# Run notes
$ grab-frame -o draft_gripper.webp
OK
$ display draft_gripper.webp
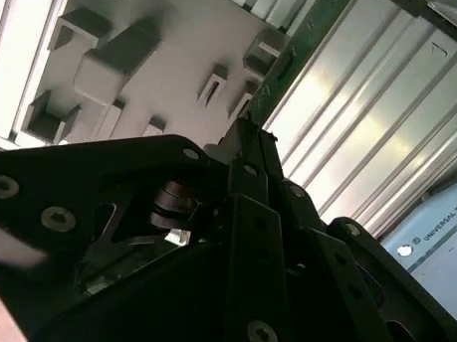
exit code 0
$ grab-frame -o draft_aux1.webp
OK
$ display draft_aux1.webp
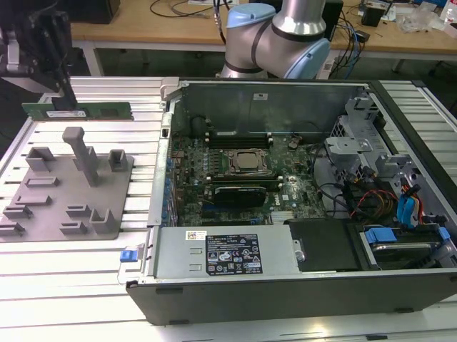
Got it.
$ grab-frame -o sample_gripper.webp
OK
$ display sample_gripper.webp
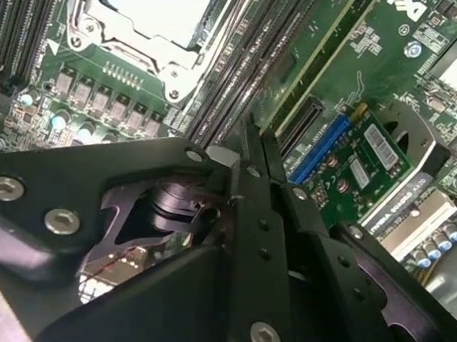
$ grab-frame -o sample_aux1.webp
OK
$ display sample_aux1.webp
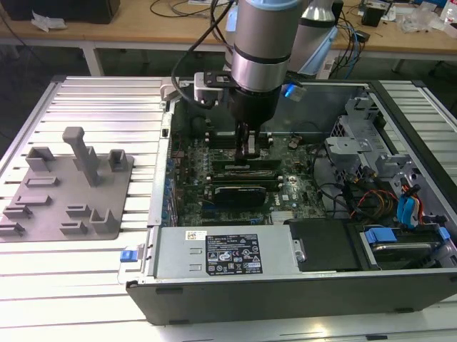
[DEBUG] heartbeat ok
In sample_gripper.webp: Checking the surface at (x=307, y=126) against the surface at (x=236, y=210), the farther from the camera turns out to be the surface at (x=307, y=126).
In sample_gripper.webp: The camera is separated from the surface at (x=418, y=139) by 16.0 cm.
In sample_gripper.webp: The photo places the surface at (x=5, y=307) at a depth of 6.5 cm.
